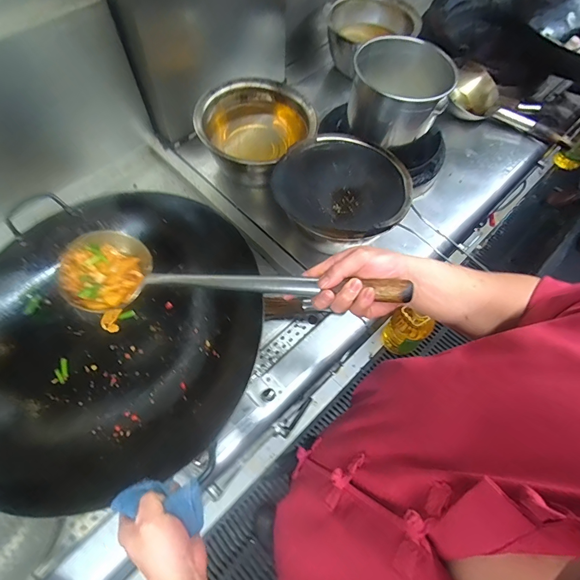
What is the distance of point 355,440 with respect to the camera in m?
0.372

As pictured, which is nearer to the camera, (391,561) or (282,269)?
(391,561)

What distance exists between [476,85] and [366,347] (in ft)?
3.479

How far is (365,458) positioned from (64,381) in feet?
1.940

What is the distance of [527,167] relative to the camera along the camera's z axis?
1.066 m

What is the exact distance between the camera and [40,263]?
2.355 feet

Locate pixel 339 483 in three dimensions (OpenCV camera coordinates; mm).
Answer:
(45, 176, 333)

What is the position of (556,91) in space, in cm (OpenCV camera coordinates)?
(96.9, -72.0, 133.0)

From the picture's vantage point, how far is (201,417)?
0.590 meters

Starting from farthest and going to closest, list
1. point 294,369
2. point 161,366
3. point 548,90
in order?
point 548,90, point 294,369, point 161,366

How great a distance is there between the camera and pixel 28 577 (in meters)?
0.577

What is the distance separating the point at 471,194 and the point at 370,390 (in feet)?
2.601

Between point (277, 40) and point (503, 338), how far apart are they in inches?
43.21

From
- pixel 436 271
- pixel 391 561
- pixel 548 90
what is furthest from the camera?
pixel 548 90

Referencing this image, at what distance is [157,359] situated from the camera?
27.87 inches

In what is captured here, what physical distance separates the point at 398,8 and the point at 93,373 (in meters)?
1.357

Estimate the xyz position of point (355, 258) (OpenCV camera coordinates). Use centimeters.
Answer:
(7.4, -3.6, 41.7)

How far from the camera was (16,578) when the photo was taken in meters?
0.592

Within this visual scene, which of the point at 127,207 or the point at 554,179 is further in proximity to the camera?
the point at 554,179

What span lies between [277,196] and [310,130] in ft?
0.876

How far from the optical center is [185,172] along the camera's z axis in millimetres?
1008

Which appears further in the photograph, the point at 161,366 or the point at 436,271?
the point at 161,366

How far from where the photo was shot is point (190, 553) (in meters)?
0.398
